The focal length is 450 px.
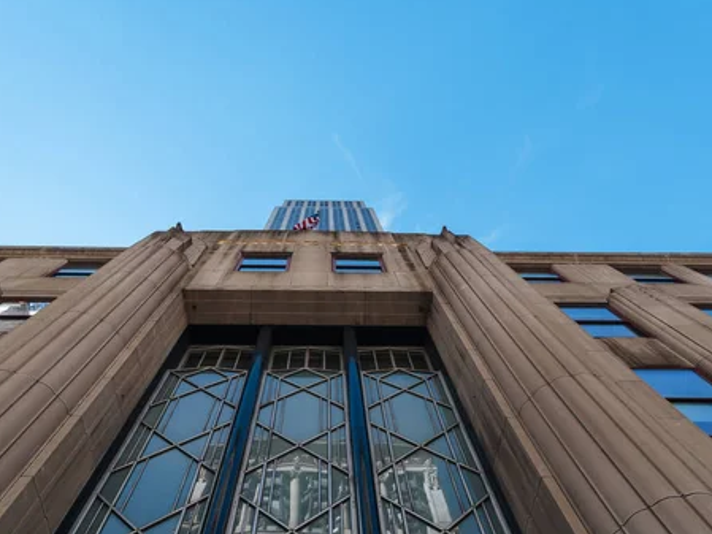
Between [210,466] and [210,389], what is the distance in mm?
3055

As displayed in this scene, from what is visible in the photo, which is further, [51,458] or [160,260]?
[160,260]

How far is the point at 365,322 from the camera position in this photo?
16.1 m

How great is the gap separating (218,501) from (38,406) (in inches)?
157

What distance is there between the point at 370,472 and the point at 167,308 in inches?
316

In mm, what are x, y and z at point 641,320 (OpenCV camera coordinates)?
(9451, 1778, 15318)

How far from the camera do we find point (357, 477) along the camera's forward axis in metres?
10.3

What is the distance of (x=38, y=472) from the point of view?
7.67 metres

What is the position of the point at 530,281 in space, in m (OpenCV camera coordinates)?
(7.45, 0.60, 19.51)

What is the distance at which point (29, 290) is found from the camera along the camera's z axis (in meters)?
16.1

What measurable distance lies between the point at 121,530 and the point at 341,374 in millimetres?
7130

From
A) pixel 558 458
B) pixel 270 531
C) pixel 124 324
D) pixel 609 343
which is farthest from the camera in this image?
pixel 609 343

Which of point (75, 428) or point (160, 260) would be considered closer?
point (75, 428)

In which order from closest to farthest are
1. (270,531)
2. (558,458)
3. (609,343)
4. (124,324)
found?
(558,458)
(270,531)
(124,324)
(609,343)

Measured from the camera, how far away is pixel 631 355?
1347 centimetres

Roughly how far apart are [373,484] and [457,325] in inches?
204

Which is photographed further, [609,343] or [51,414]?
[609,343]

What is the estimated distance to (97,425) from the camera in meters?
9.79

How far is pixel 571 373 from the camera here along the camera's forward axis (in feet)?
29.4

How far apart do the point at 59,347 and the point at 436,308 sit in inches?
426

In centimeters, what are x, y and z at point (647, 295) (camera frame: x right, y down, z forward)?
(1045, 101, 1654)

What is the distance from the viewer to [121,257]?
1445 cm

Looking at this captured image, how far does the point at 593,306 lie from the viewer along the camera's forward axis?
17392 millimetres
